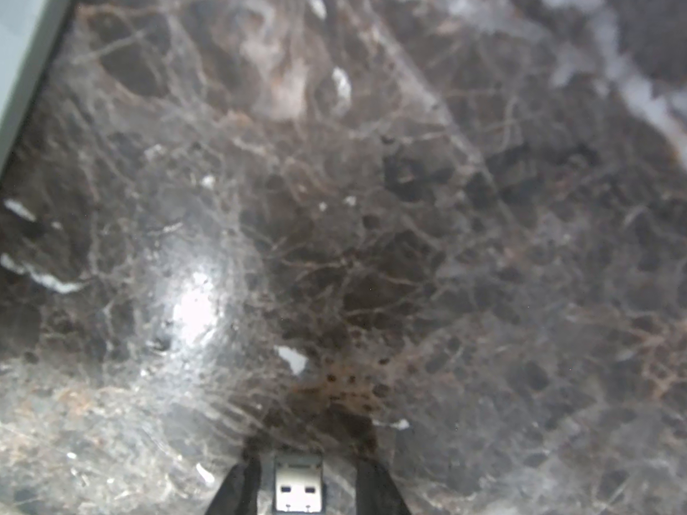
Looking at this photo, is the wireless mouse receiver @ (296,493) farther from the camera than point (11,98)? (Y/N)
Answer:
Y
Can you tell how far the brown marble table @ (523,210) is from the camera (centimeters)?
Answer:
The camera is separated from the brown marble table @ (523,210) by 8 cm.
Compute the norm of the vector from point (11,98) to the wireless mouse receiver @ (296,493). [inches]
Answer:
The direct distance between point (11,98) and the wireless mouse receiver @ (296,493) works out to 4 in.
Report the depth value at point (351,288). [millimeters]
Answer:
The range from the camera to point (351,288) is 81 mm.
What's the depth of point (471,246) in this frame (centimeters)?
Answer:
Looking through the camera, point (471,246) is about 8 cm away.
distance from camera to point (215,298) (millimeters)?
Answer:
The camera is separated from point (215,298) by 79 mm.
